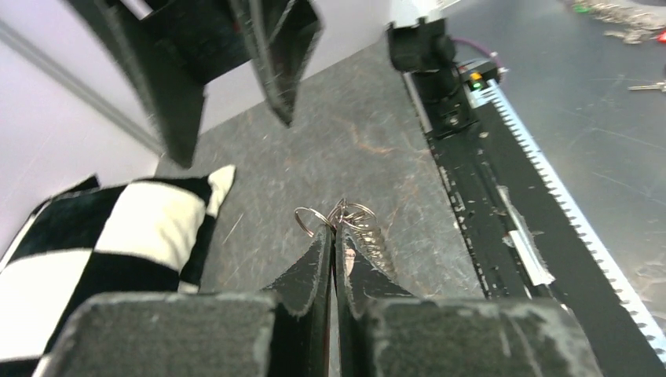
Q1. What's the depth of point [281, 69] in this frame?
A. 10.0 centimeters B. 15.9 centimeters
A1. B. 15.9 centimeters

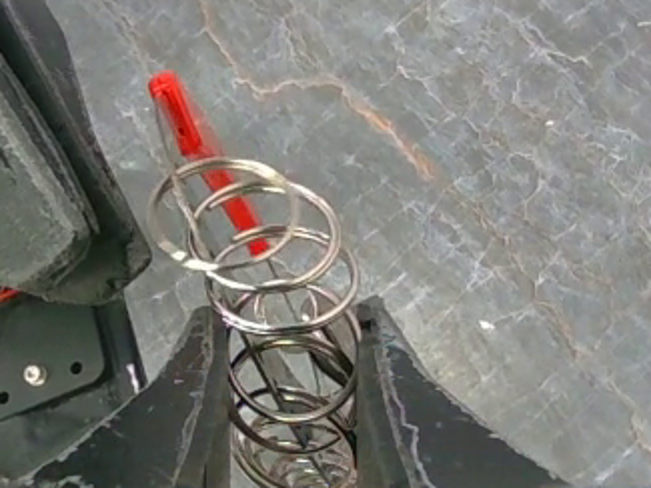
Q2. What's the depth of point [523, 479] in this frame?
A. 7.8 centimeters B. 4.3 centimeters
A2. A. 7.8 centimeters

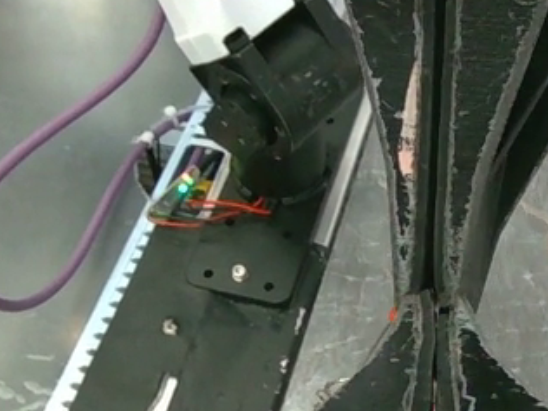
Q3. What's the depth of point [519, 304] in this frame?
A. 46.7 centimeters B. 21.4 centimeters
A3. A. 46.7 centimeters

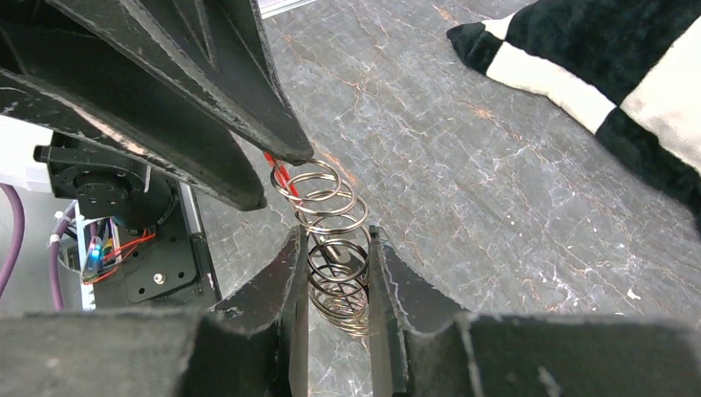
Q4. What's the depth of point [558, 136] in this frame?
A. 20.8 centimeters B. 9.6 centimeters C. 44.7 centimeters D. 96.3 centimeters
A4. C. 44.7 centimeters

